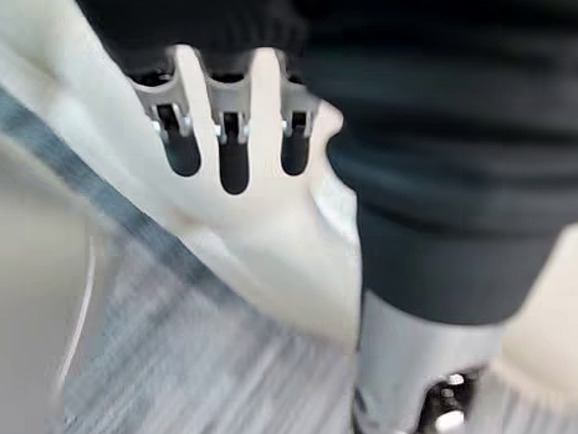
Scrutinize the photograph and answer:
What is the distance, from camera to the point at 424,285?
7.1cm

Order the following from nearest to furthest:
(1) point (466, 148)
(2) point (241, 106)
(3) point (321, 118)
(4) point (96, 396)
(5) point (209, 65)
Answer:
(1) point (466, 148) < (5) point (209, 65) < (2) point (241, 106) < (3) point (321, 118) < (4) point (96, 396)

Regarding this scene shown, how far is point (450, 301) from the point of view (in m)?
0.07

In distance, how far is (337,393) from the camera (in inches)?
28.30

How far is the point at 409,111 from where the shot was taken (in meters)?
0.06

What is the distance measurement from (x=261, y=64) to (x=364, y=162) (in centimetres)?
17.9

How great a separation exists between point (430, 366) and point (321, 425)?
725 mm

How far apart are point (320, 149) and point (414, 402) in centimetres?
16.9

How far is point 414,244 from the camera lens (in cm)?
6.6

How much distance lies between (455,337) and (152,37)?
8.1 cm

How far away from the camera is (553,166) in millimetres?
53

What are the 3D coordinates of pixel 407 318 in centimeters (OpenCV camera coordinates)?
(2.4, 2.0, 7.5)

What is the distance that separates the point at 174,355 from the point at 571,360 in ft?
1.62

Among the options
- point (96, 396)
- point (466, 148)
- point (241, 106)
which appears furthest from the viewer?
point (96, 396)

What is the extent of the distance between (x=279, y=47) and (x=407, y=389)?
80mm

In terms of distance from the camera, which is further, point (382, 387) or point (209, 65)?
point (209, 65)

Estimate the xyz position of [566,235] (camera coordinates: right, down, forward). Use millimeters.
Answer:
(156, 11, 219)

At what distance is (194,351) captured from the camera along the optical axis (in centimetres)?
58.2

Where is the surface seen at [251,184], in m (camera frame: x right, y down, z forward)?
(-0.026, -0.023, 0.260)

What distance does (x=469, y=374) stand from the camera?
72 mm

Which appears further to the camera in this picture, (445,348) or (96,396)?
(96,396)

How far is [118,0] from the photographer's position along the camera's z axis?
68 millimetres
